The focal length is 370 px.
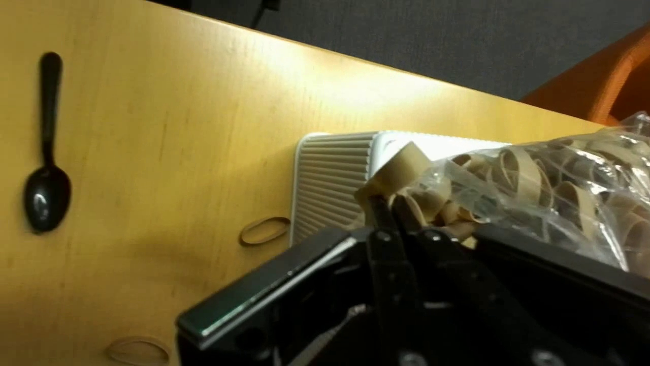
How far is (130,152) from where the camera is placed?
356 millimetres

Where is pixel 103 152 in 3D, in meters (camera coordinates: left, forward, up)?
(0.206, 0.348, 0.028)

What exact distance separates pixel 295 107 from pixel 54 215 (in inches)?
9.73

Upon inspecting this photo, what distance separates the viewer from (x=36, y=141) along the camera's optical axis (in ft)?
1.083

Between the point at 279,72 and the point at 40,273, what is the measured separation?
294mm

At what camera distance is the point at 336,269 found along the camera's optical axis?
122mm

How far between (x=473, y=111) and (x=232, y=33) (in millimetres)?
318

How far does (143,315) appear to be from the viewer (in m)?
0.363

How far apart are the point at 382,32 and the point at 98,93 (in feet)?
3.780

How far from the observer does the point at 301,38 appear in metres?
1.216

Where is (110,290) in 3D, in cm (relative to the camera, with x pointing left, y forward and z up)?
(20.2, 35.2, -10.2)

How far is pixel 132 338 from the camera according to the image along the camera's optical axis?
0.360m

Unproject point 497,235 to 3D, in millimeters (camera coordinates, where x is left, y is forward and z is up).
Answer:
(-59, 126, -18)

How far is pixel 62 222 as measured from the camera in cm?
33.7

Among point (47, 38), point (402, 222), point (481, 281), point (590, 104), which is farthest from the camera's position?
point (590, 104)

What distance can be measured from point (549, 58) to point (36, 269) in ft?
6.135

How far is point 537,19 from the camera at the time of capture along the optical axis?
1576mm

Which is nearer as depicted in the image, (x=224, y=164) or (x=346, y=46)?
(x=224, y=164)

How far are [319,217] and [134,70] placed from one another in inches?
8.86

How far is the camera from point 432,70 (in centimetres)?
140.3

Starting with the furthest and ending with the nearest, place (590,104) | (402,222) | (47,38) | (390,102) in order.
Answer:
(590,104) > (390,102) > (47,38) > (402,222)

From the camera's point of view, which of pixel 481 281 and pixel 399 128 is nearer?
pixel 481 281

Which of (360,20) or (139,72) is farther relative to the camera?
(360,20)
